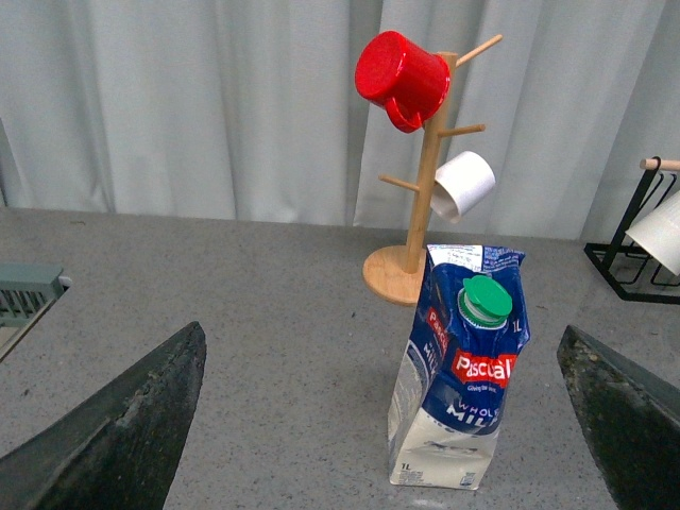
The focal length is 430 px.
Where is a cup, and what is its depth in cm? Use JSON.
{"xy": [402, 79], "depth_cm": 38.5}
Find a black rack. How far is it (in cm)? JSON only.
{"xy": [648, 286], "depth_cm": 60.8}
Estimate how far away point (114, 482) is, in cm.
6.6
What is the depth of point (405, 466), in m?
0.34
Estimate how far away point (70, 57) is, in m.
0.59
